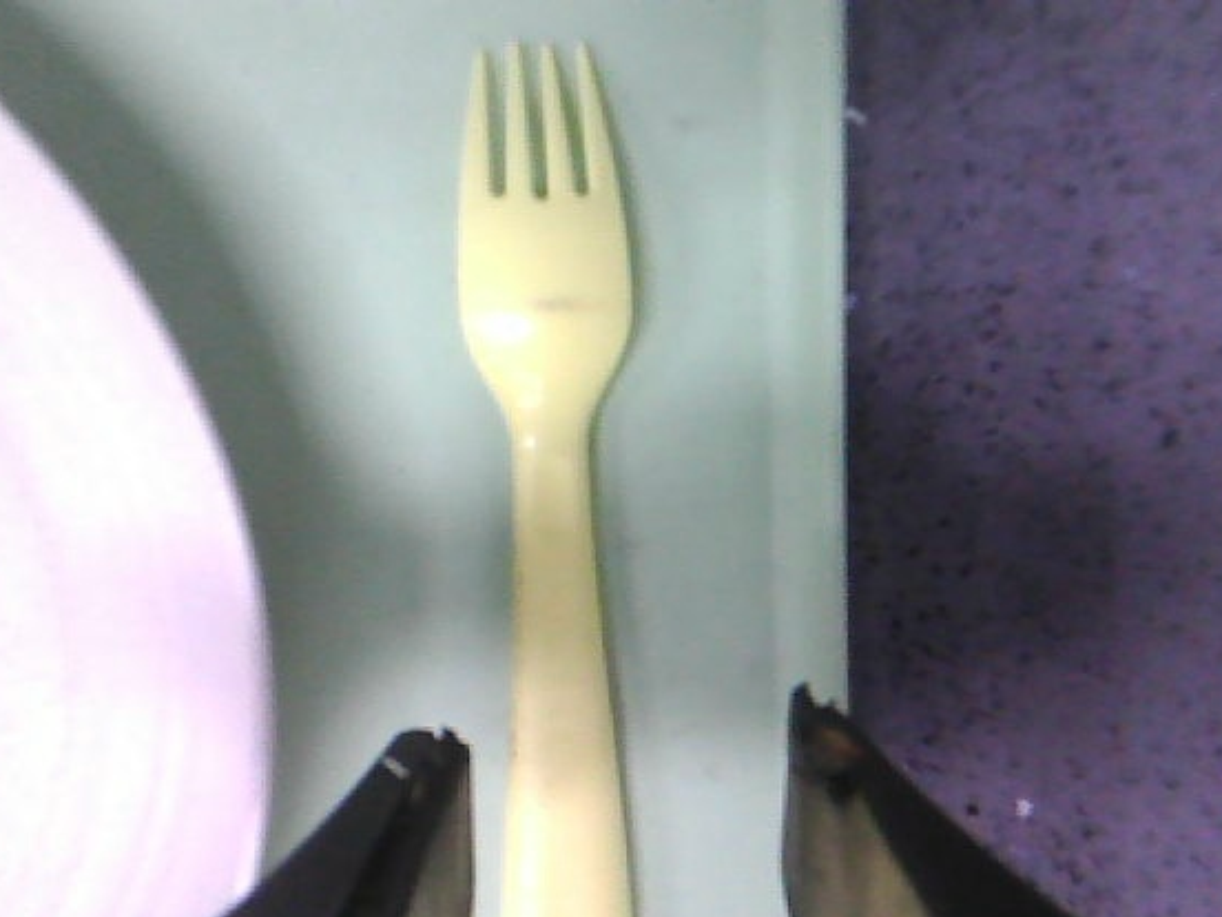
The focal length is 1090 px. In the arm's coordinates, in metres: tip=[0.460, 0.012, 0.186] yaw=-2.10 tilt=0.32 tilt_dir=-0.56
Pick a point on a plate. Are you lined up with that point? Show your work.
Plate: pixel (85, 687)
Spot straight below the gripper: (622, 692)
Gap right in the image ≈ -0.083 m
Gap up in the image ≈ 0.005 m
Image right, in the arm's axes = (cos(yaw), sin(yaw)) = (cos(-2.10), sin(-2.10)) = (-0.505, -0.863)
Image up, in the arm's axes = (-sin(yaw), cos(yaw)) = (0.863, -0.505)
Move = gap right × image right + gap up × image up = -0.083 × (-0.505, -0.863) + 0.005 × (0.863, -0.505) = (0.046, 0.069) m
Goal = tip + move = (0.460, 0.012) + (0.046, 0.069) = (0.506, 0.081) m
Length of the move = √(0.046² + 0.069²) = 0.083 m
Lined up (within 0.02 m)? 0.083 ≥ 0.02, so no
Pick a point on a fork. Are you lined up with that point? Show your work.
Fork: pixel (543, 242)
Spot straight below the gripper: (622, 692)
Gap right in the image ≈ -0.010 m
Gap up in the image ≈ 0.069 m
Image right, in the arm's axes = (cos(yaw), sin(yaw)) = (cos(-2.10), sin(-2.10)) = (-0.505, -0.863)
Image up, in the arm's axes = (-sin(yaw), cos(yaw)) = (0.863, -0.505)
Move = gap right × image right + gap up × image up = -0.010 × (-0.505, -0.863) + 0.069 × (0.863, -0.505) = (0.065, -0.026) m
Goal = tip + move = (0.460, 0.012) + (0.065, -0.026) = (0.525, -0.014) m
Length of the move = √(0.065² + (-0.026)²) = 0.070 m
Lined up (within 0.02 m)? 0.070 ≥ 0.02, so no
